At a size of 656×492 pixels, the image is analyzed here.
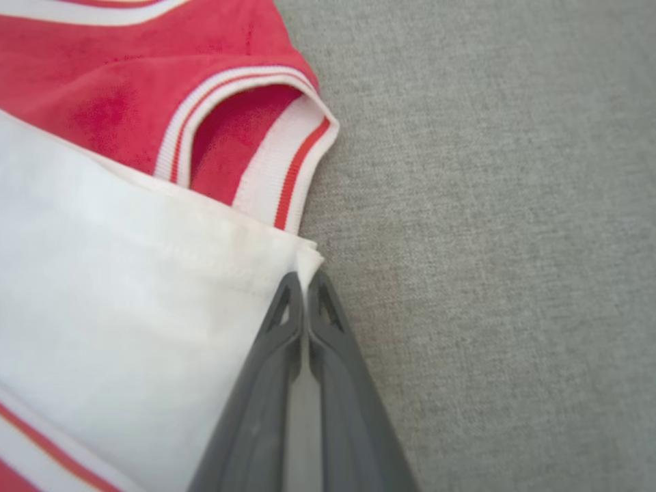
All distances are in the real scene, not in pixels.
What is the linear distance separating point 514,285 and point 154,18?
6.22 inches

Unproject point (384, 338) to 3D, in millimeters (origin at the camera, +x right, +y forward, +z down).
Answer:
(16, 99, 27)

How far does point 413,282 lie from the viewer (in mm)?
102

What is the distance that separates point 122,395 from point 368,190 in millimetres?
92

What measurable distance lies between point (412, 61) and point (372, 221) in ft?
0.217

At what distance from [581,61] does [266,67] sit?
0.118m

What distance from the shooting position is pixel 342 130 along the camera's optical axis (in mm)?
116

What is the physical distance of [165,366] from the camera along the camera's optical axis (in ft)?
0.289

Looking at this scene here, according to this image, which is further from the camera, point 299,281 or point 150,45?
point 150,45

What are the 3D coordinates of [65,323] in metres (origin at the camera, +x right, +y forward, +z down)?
(-0.073, 0.089, 0.022)

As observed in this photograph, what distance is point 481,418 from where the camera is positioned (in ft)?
0.305

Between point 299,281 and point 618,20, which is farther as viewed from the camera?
point 618,20

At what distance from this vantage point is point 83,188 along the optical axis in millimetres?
93

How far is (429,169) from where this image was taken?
11.2cm

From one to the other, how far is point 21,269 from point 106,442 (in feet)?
0.178

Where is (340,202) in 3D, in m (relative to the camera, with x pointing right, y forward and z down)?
(0.004, 0.109, -0.014)

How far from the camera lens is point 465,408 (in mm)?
94

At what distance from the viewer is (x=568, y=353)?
9.7cm

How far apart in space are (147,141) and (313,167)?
0.170 ft

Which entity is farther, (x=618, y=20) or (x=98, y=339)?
(x=618, y=20)

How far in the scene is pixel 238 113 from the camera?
0.350ft
